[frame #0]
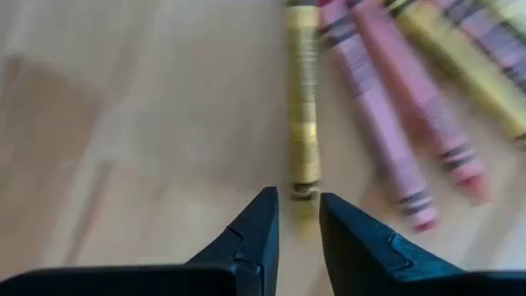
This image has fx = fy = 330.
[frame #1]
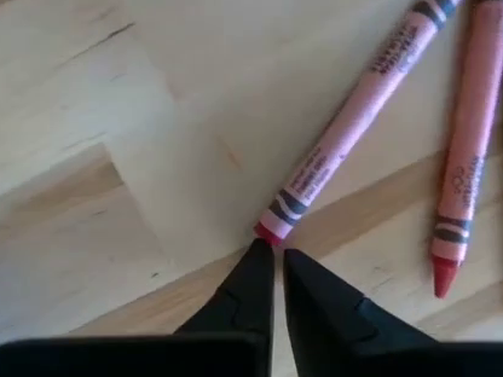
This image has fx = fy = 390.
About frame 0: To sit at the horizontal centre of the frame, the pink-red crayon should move left.
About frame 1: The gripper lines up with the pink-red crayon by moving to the right.
